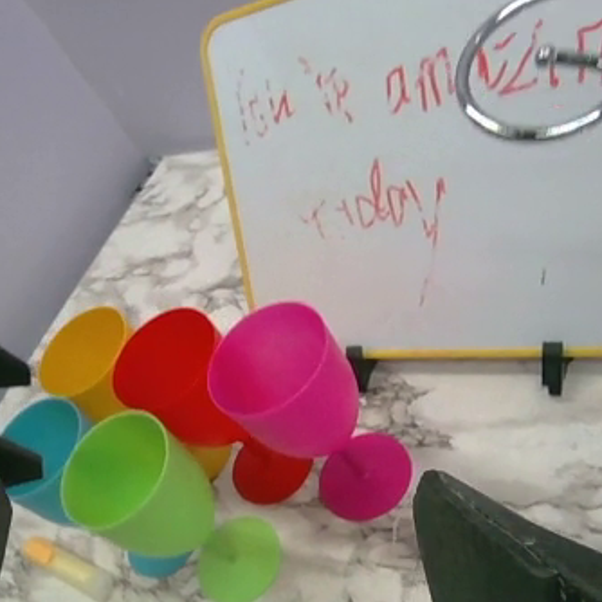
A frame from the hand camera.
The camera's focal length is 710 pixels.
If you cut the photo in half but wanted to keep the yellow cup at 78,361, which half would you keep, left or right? left
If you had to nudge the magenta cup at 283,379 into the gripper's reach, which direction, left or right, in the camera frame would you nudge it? left
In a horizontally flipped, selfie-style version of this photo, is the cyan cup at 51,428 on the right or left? right
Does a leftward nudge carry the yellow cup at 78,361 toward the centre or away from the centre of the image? away from the centre
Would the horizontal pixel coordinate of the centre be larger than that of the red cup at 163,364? yes
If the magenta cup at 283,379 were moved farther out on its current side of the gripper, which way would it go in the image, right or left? right
